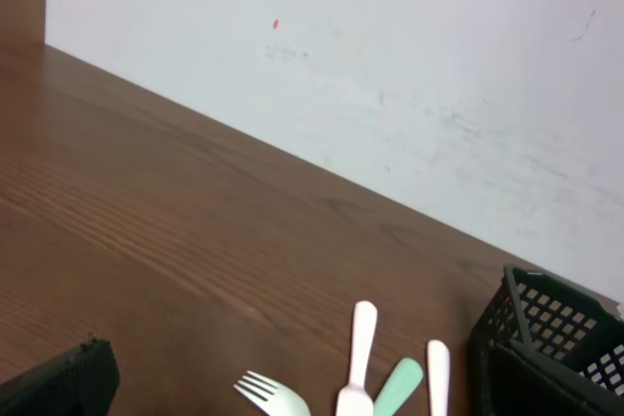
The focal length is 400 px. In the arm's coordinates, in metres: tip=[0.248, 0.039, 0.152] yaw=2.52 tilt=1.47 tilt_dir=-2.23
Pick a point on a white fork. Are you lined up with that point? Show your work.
White fork: at (356, 404)
Spot straight below the gripper: below the image
Gap right in the image ≈ 0.113 m
Gap up in the image ≈ 0.118 m
Image right, in the arm's axes = (cos(yaw), sin(yaw)) = (cos(2.52), sin(2.52)) = (-0.813, 0.582)
Image up, in the arm's axes = (-sin(yaw), cos(yaw)) = (-0.582, -0.813)
Move = gap right × image right + gap up × image up = 0.113 × (-0.813, 0.582) + 0.118 × (-0.582, -0.813) = (-0.161, -0.030) m
Target = tip + move = (0.248, 0.039) + (-0.161, -0.030) = (0.087, 0.009) m
Length of the move = √((-0.161)² + (-0.030)²) = 0.164 m
Lined up (within 0.02 m)? 0.164 ≥ 0.02, so no
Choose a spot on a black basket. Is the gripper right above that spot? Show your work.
Black basket: at (543, 312)
Spot straight below the gripper: below the image
Gap right in the image ≈ 0.295 m
Gap up in the image ≈ 0.216 m
Image right, in the arm's axes = (cos(yaw), sin(yaw)) = (cos(2.52), sin(2.52)) = (-0.813, 0.582)
Image up, in the arm's axes = (-sin(yaw), cos(yaw)) = (-0.582, -0.813)
Move = gap right × image right + gap up × image up = 0.295 × (-0.813, 0.582) + 0.216 × (-0.582, -0.813) = (-0.366, -0.004) m
Target = tip + move = (0.248, 0.039) + (-0.366, -0.004) = (-0.118, 0.035) m
Length of the move = √((-0.366)² + (-0.004)²) = 0.366 m
Lined up (within 0.02 m)? 0.366 ≥ 0.02, so no
